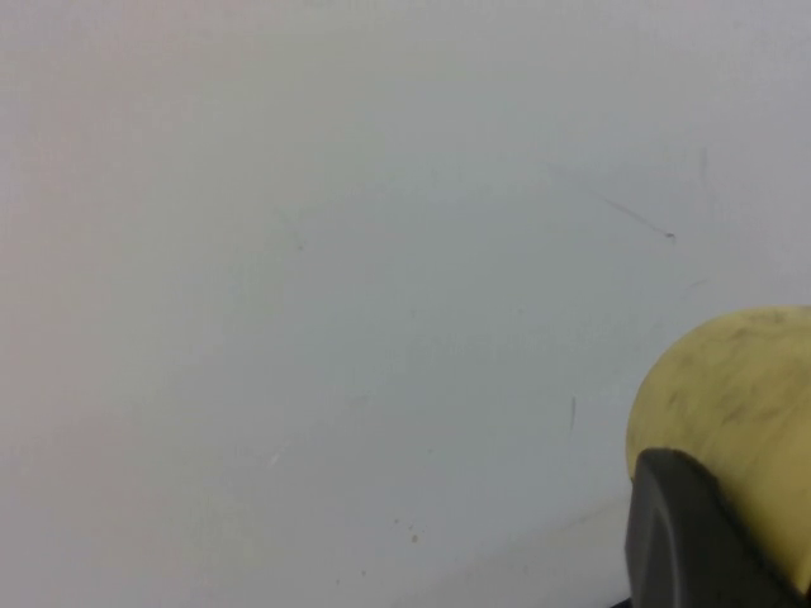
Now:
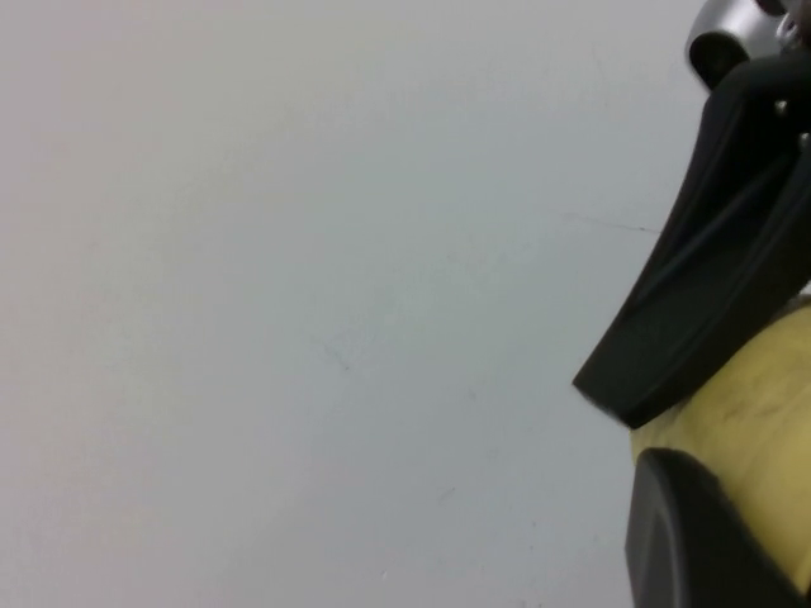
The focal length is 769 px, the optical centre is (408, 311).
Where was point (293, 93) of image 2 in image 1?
out of view
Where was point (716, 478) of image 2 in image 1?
on the gripper
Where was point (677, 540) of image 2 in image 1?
on the gripper
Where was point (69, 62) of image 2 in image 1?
out of view
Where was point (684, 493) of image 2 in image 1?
on the gripper
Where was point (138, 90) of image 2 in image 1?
out of view
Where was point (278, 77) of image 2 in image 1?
out of view
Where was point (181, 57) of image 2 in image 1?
out of view
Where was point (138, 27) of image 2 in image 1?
out of view
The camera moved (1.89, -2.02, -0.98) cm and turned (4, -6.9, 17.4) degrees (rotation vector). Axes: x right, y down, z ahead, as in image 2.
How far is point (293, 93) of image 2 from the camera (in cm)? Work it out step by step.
In image 1: out of view, so can't triangulate
Depth ≈ 41.2 cm
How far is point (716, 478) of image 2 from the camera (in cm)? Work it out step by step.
In image 1: it moves with the camera, so can't triangulate
Depth ≈ 10.3 cm
